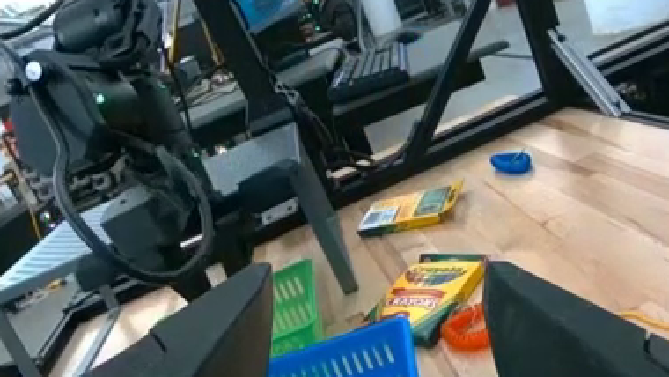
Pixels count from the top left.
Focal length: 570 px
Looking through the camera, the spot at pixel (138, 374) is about 2.5 inches away.
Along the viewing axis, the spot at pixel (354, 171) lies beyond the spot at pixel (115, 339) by 6.0 inches.
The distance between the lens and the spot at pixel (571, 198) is 21.1 inches.
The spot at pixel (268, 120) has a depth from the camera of 28.0 inches.
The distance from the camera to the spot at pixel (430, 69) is 43.1 inches.
